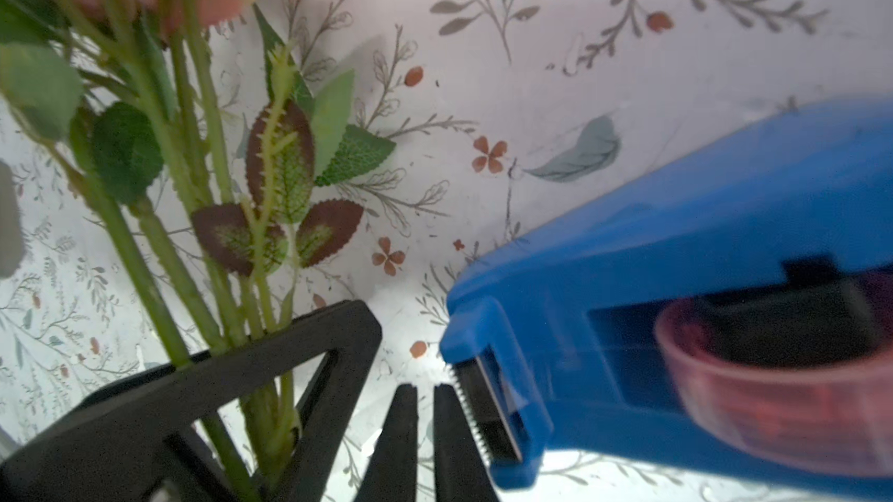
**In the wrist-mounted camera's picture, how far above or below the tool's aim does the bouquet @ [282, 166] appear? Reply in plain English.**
Around 2.0 in up, I think.

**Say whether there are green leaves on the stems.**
Yes, the stems have green leaves.

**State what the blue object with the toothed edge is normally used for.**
Dispensing and cutting tape

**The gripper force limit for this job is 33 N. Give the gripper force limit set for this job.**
33 N

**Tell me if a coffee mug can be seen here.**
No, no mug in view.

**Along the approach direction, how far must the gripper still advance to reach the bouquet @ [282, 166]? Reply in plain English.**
That'd be 1.5 in.

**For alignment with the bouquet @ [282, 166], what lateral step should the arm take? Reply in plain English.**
That's 1.7 in left.

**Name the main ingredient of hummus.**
Chickpeas

